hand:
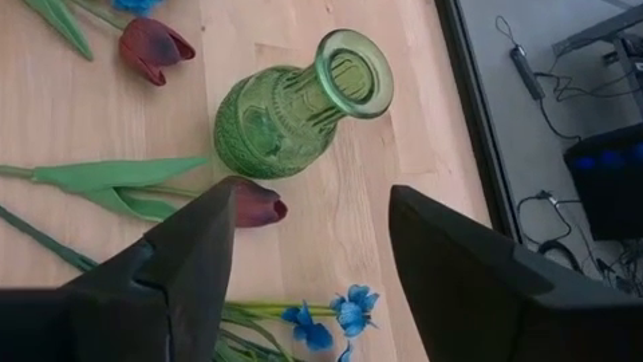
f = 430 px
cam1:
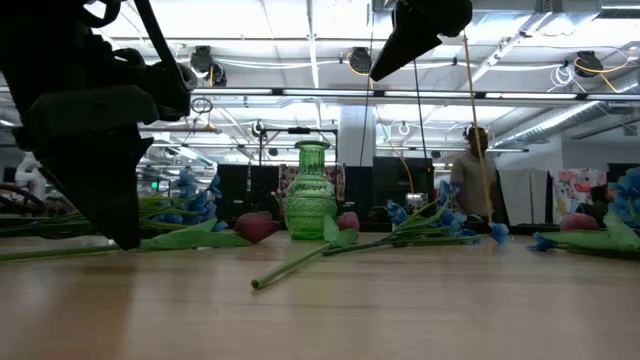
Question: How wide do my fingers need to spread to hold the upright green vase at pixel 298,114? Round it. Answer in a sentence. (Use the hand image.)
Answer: It's about 0.06m across.

